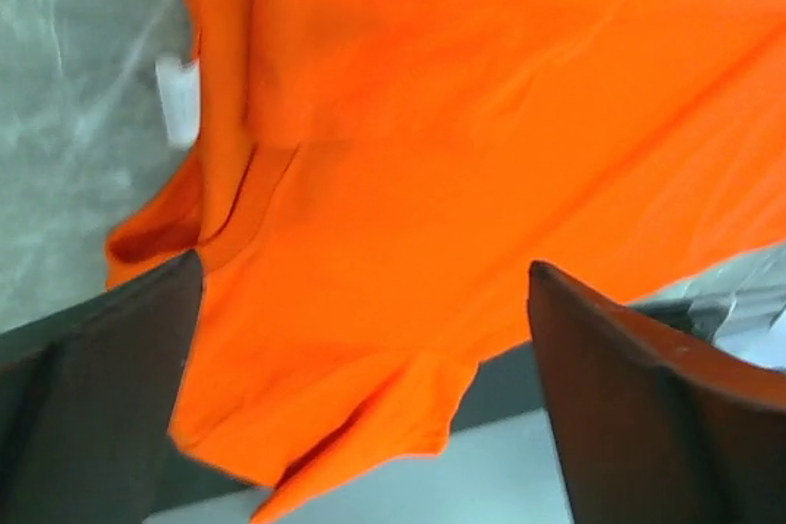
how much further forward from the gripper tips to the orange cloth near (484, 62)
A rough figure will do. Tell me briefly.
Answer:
14 cm along the approach axis.
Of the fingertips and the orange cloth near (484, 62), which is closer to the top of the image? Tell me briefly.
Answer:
The orange cloth near (484, 62) is closer to the top edge than the fingertips.
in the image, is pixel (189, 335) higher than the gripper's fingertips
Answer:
No.
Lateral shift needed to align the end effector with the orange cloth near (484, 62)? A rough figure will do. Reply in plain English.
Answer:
Roughly 5 cm to the right for the orange cloth near (484, 62).
